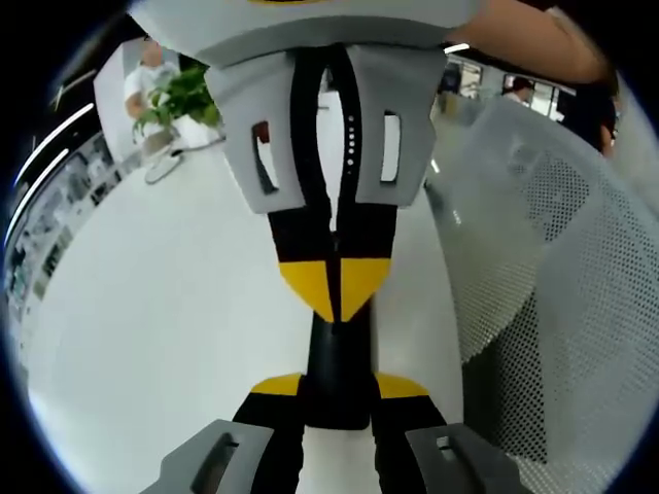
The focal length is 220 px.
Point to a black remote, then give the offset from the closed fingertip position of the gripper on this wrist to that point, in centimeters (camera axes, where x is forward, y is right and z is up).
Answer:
[339, 359], offset (0.4, 0.2, -1.1)

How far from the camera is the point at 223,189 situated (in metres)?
0.29

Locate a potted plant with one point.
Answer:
(186, 98)

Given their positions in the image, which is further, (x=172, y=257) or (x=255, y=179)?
(x=172, y=257)

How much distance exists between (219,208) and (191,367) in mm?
210

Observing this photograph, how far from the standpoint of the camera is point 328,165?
0.31 meters

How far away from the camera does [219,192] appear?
289 millimetres

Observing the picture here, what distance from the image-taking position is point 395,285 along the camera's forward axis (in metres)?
0.17

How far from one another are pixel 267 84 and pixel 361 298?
0.330 feet

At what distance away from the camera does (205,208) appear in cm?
26.8

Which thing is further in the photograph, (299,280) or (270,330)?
(270,330)

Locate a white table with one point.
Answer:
(154, 329)

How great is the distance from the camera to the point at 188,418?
0.11m

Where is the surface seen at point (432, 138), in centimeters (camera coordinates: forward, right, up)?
(6.4, 3.3, 4.5)

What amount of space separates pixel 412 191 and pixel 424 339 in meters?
0.11

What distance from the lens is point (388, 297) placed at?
16.9 cm

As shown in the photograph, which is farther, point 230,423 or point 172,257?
point 172,257

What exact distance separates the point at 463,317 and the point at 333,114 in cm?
58.7

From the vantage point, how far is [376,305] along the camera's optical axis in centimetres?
16.6

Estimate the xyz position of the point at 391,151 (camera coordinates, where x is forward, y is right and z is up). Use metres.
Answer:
(0.327, 0.087, 0.187)
